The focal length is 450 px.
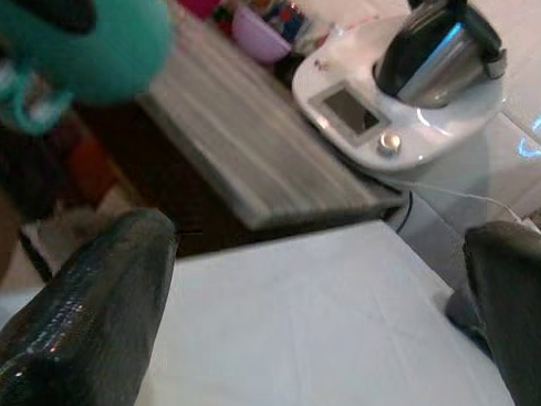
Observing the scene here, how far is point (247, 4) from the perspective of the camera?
1015mm

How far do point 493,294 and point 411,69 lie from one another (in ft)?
2.392

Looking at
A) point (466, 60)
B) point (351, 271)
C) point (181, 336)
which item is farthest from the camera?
point (466, 60)

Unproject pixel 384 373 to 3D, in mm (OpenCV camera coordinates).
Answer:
(74, 111, 287)

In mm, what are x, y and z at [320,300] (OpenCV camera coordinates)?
(35, 68, 308)

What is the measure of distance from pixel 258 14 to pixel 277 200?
0.768m

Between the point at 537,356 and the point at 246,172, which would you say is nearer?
the point at 537,356

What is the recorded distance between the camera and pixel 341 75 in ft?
2.605

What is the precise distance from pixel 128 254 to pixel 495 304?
0.072 meters

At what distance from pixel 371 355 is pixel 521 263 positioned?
0.772ft

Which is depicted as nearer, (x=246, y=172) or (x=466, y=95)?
(x=246, y=172)

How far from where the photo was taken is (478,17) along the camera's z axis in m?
0.708

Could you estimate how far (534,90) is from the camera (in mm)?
886

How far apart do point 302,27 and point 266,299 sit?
0.919 meters

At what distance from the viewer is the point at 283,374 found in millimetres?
217

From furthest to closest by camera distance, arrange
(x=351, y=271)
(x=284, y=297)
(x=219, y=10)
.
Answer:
(x=219, y=10), (x=351, y=271), (x=284, y=297)

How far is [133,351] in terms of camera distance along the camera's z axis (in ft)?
0.250

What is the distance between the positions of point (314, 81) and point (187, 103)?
15.61 inches

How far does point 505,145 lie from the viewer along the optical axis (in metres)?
0.913

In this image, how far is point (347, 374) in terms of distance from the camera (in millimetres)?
256

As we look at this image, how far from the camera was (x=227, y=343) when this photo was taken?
0.207m

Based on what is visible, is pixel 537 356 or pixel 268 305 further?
pixel 268 305

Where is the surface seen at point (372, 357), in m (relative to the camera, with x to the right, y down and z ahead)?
(0.067, 0.103, 0.292)
